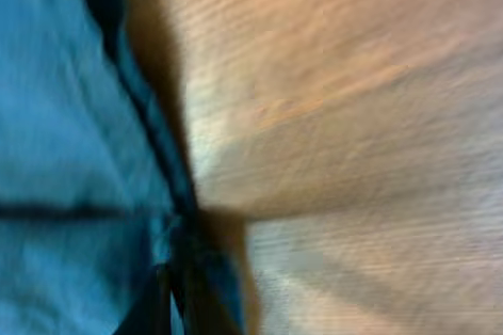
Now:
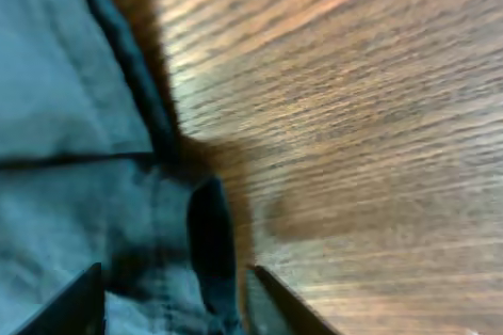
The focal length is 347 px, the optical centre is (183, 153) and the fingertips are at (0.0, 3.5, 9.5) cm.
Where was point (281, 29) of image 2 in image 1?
[298, 109]
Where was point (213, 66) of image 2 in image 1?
[231, 142]
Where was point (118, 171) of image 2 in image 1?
[138, 229]
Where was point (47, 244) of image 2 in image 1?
[67, 293]
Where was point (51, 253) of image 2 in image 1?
[71, 301]
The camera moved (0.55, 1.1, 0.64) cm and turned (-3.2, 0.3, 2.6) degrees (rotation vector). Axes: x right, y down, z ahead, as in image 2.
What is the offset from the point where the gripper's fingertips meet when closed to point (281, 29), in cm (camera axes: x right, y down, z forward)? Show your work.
Match in image 1: (298, 109)
Lens distortion: small
Without the rotation = (298, 109) rotated by (3.2, -0.3, -2.6) degrees = (294, 84)
Shift in y = 84 − 29 = 55 px
Pixels from centre = 84 − 153 = -69 px
Depth = (focal length × move down − pixels from centre × move ahead) / shift = (347 × 1.1 − (-69) × 0.64) / 55 = (381.7 − (-44.16)) / 55 = 425.86 / 55 = 7.7 cm
Right of the camera = (x − centre x) × depth / focal length = (281 − 183) × 7.7 / 347 = 2.2 cm
Down from the camera = (y − centre y) × depth / focal length = (29 − 153) × 7.7 / 347 = -2.8 cm
Offset = (right, down, depth) − fingertips = (2.2, -2.8, 7.7) − (0.0, 3.5, 9.5) = (2.2, -6.3, -1.8) cm
If I closed now, would that point be between the fingertips? no
